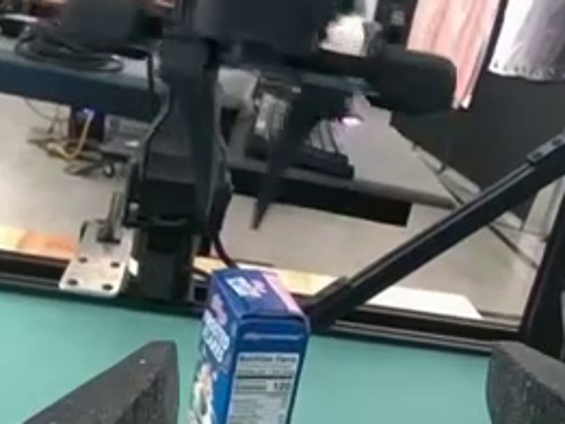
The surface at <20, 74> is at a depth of 39 inches.
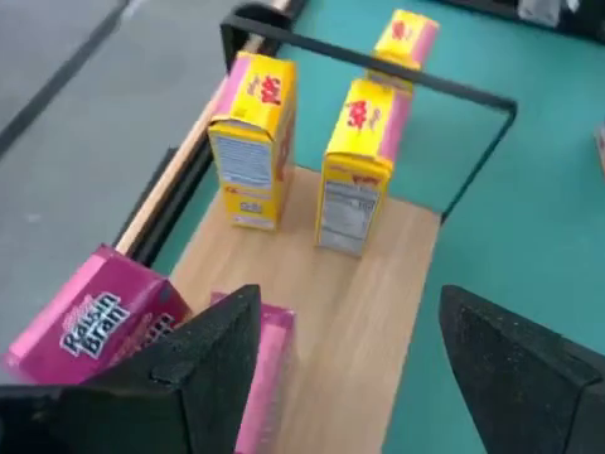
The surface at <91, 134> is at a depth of 59 inches.
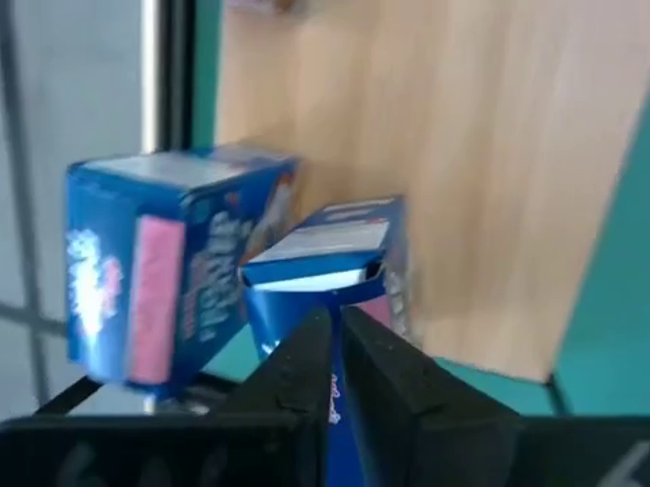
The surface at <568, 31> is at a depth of 7 inches.
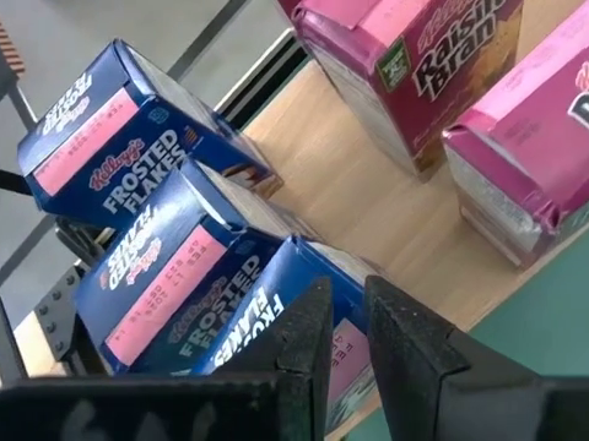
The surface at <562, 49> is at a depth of 4 inches.
